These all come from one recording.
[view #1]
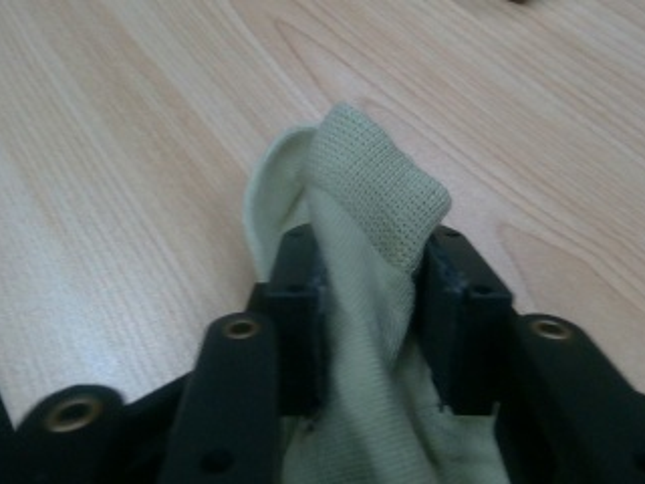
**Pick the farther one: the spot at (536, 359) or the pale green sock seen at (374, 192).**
the pale green sock seen at (374, 192)

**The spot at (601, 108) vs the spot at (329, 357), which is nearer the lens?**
the spot at (329, 357)

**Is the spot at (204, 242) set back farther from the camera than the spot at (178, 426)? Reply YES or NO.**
YES

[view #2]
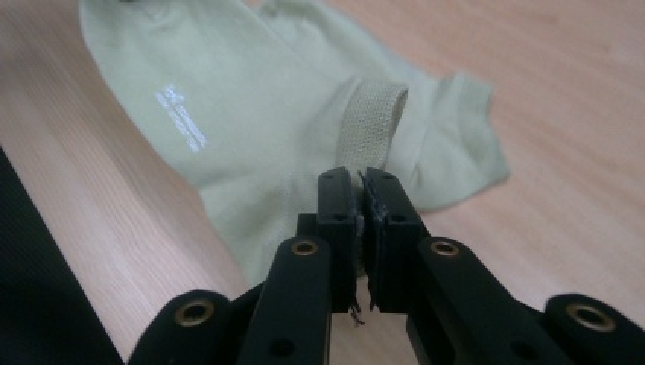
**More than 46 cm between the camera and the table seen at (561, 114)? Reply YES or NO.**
NO

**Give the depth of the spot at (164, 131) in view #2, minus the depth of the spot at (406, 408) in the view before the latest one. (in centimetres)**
5.4 cm

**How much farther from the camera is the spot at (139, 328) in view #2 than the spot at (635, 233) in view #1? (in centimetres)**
2.9 cm

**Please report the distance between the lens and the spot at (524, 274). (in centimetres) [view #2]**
16.4 cm

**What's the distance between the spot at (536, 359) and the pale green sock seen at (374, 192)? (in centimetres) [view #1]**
4.3 cm

